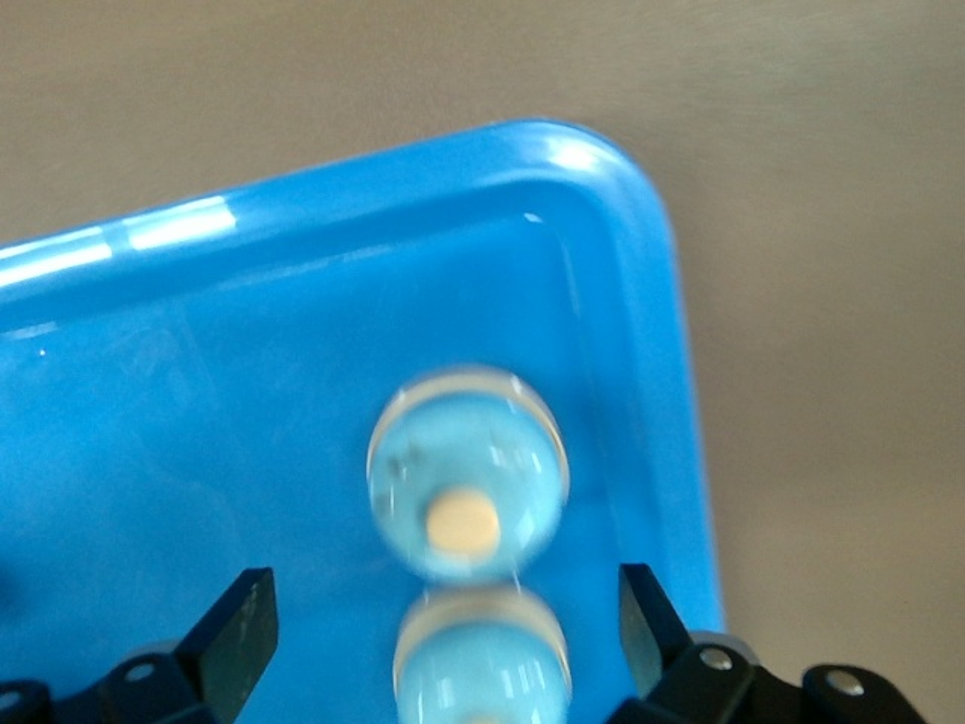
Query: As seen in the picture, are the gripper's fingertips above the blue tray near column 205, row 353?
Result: no
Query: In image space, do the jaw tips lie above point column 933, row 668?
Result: yes
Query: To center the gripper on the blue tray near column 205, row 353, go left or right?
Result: left
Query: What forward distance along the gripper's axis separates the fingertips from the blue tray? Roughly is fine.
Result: approx. 3 centimeters
